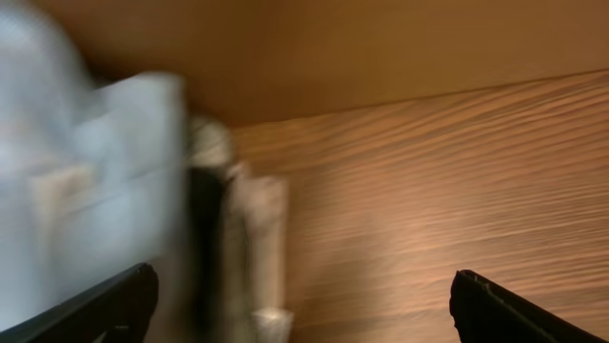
What's the camera depth reading for pixel (x=413, y=70)? Tell me briefly. Around 8.2 in.
Quick one: pixel (x=157, y=269) nearer the lens than pixel (x=531, y=282)? yes
From pixel (x=256, y=96), how far is pixel (x=157, y=269)? Tell me briefly. Roughly 5.2 in.
So how far is pixel (x=413, y=70) from pixel (x=577, y=65)? Tell me briefly. roughly 5.6 in
Distance of pixel (x=577, y=65) from the lens? Tell me briefly. Depth: 9.4 in.
Judge whether pixel (x=540, y=316) lies more than 1.6 in away from the camera. yes
